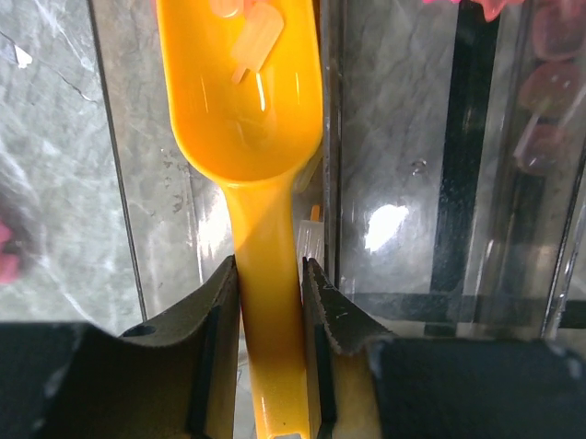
> How far back from the lens is the spot at pixel (346, 334) in centimetres?
7.5 cm
> Range to the spot at pixel (536, 207) in centimetres?
17.5 cm
> The spot at pixel (345, 110): more than 9.3 cm from the lens or not? Reply YES or NO.
YES
> If I'm looking through this camera, how far away is the spot at pixel (40, 144) in centimetres?
20.0 cm
> What distance is the spot at pixel (485, 97) from the camera at in centimetres?
16.3 cm
